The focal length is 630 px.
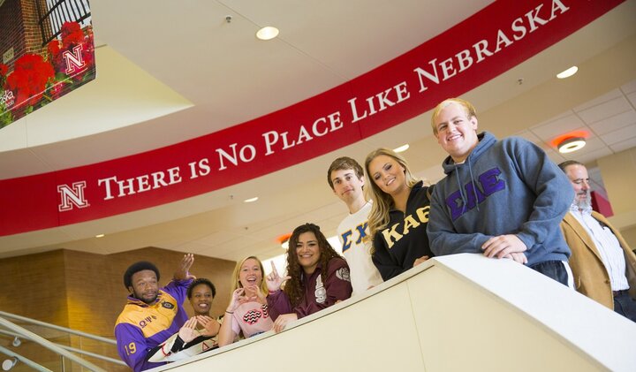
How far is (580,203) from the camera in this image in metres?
3.32

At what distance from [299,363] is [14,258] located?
6723 mm

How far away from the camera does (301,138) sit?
229 inches

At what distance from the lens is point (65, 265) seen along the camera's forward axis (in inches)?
315

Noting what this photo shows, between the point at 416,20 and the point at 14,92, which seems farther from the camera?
the point at 416,20

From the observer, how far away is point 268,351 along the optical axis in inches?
107

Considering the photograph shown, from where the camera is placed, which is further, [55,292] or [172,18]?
[55,292]

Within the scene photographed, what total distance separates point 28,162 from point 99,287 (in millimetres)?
2534

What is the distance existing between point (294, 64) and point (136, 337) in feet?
8.88

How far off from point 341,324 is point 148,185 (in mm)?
4269

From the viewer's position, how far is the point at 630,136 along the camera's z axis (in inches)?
342

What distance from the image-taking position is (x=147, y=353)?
387 centimetres

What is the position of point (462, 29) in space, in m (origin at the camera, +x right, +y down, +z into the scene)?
(1.17, -1.26, 5.05)

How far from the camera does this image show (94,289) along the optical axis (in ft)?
27.2

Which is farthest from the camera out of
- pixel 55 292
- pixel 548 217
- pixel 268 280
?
pixel 55 292

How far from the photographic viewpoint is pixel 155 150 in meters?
6.40

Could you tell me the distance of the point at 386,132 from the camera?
5.35 metres

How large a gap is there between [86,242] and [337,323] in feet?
20.7

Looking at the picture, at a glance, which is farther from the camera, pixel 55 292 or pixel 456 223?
pixel 55 292

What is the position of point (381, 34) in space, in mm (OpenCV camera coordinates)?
(530, -1276, 5258)

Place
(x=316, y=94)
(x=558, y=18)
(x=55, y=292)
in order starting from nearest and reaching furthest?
(x=558, y=18) < (x=316, y=94) < (x=55, y=292)

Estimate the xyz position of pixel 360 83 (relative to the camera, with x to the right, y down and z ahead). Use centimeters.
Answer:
(39, -93, 571)

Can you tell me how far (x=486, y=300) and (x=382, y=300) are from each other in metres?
0.51
